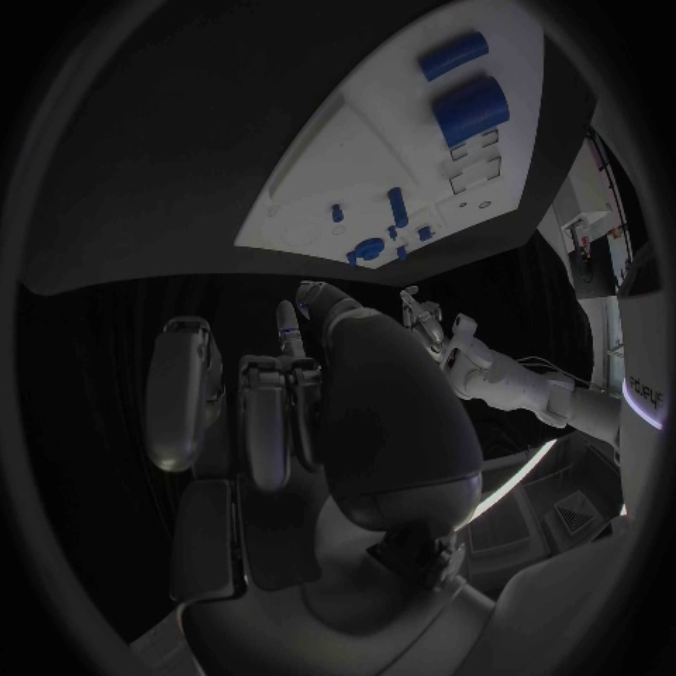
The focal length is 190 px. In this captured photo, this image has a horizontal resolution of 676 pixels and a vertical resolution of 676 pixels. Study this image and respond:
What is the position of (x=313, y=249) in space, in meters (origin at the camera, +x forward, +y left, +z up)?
(0.339, 0.036, 0.131)

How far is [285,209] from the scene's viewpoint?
0.21 metres

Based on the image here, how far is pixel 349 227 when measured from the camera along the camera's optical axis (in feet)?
0.95

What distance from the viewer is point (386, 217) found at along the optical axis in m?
0.27

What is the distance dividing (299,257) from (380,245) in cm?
16.5

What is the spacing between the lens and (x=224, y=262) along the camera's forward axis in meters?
0.29

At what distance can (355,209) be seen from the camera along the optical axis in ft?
0.74

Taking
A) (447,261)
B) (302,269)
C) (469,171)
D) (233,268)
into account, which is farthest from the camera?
(447,261)

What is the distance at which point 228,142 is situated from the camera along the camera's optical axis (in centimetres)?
11.5

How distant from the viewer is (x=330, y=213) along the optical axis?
8.80 inches

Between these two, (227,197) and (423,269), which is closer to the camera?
(227,197)

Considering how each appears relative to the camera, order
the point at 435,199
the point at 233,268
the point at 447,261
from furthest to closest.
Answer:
the point at 447,261 > the point at 233,268 > the point at 435,199

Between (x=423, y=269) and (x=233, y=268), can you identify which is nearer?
(x=233, y=268)

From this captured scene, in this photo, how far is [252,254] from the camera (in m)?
0.30

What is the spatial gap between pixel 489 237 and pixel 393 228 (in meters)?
0.36

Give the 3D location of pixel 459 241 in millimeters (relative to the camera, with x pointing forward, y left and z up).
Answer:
(421, -344, 208)

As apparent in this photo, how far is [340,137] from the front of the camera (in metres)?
0.12

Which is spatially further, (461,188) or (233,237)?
(233,237)

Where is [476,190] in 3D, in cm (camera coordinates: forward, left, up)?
(20.7, -22.0, 18.0)

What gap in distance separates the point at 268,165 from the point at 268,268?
226 mm

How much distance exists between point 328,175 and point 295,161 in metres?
0.04

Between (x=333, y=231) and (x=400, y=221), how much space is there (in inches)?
5.06

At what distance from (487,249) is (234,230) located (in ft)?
2.43
